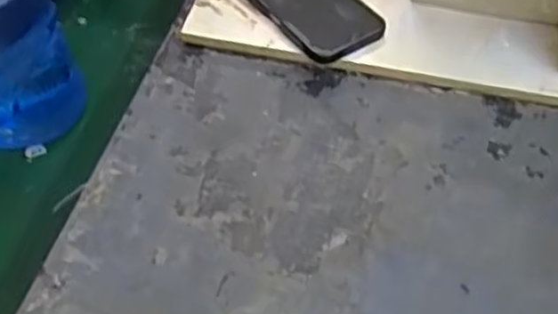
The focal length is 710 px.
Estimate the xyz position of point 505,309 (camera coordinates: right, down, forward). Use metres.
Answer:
(0.155, 0.105, 0.475)

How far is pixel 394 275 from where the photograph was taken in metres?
0.495

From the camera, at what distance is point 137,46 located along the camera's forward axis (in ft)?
5.811

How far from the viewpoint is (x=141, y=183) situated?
552 mm

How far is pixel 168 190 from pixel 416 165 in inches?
7.69

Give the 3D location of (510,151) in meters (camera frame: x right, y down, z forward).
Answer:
(0.189, -0.004, 0.569)

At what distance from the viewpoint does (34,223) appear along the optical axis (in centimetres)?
139.4

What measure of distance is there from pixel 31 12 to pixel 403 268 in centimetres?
114.3

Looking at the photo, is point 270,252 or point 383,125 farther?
point 383,125

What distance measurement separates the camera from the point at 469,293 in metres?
0.486

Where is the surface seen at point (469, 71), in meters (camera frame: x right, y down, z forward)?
(0.163, -0.073, 0.602)

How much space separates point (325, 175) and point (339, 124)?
0.055 metres

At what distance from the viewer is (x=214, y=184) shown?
0.550 m

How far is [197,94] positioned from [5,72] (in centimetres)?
95.8

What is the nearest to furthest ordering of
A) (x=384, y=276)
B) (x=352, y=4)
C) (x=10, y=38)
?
(x=384, y=276), (x=352, y=4), (x=10, y=38)

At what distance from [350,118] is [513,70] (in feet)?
0.490

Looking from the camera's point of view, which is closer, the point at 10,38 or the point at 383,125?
the point at 383,125

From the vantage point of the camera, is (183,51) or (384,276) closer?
(384,276)

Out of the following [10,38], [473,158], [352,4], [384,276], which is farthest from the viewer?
[10,38]

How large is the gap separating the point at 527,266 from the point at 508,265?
1.3 centimetres

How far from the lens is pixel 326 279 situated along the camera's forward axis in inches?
19.43

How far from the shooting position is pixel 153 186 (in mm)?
550

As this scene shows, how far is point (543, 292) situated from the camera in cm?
48.4
